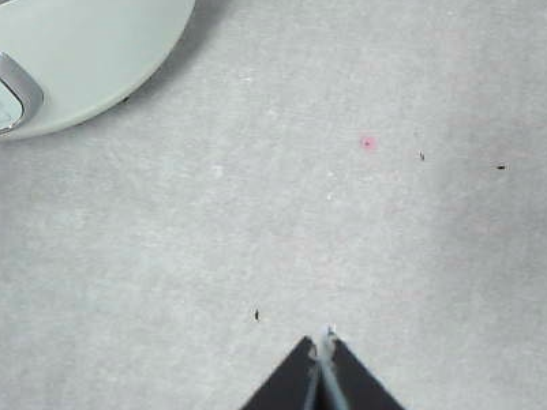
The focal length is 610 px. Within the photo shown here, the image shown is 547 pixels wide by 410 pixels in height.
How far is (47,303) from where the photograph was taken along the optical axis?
37.4 cm

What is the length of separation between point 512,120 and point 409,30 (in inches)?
3.75

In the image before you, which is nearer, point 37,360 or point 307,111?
point 37,360

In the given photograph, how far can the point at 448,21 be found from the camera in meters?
0.43

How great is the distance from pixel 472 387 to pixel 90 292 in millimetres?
235

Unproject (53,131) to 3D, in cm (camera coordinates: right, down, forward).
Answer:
(-13.0, -4.3, 38.2)

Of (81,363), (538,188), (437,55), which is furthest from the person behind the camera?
(437,55)

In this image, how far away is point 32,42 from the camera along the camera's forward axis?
1.018 feet

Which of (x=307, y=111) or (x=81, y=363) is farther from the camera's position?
(x=307, y=111)

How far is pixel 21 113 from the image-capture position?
0.34 meters

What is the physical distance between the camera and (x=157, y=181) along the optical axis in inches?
15.67

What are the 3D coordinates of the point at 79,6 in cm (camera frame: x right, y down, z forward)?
(-9.1, -9.4, 30.8)

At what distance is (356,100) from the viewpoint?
415 millimetres

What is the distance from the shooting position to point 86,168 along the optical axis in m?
0.40

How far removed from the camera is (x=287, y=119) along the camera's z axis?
1.350 feet

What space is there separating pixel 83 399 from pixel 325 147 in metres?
0.21

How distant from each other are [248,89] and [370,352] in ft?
0.62

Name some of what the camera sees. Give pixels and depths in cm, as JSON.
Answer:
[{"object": "pot", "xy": [83, 30], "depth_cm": 32.1}]
